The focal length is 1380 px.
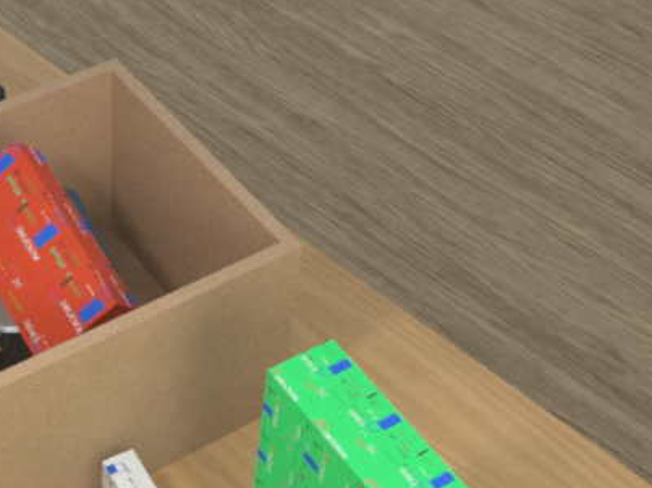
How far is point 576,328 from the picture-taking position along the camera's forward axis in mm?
2632

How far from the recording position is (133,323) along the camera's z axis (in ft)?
3.557

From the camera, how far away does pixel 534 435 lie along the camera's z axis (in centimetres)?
133.3

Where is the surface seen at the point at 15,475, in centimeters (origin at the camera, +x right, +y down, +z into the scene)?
(-25.4, 19.1, 111.1)

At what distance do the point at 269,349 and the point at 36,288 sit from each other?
220mm

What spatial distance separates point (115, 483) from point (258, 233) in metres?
0.246

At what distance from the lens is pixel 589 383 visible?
2.541 m

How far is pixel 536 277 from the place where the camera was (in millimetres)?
2717

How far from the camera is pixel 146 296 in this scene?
1.397 metres

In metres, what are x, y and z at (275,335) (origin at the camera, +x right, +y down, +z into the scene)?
(-0.045, 0.082, 1.231)

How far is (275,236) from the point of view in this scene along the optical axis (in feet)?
3.840

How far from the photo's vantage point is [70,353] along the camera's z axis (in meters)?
1.056

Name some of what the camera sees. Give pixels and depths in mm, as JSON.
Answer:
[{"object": "box", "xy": [38, 249], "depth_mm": 1162}]
